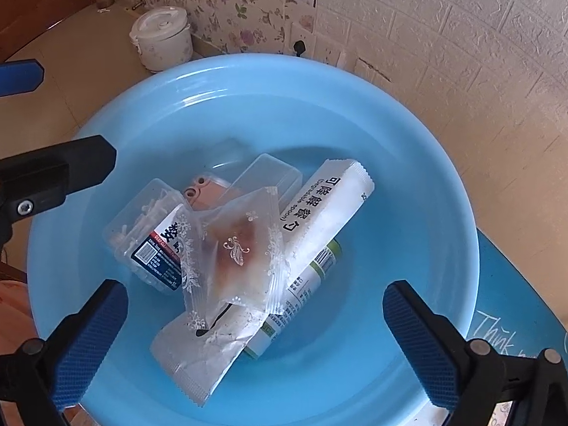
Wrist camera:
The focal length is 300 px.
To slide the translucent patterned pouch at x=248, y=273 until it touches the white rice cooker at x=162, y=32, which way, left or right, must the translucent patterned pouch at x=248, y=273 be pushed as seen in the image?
left
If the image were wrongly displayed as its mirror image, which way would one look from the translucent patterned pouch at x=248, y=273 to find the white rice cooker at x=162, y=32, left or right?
right
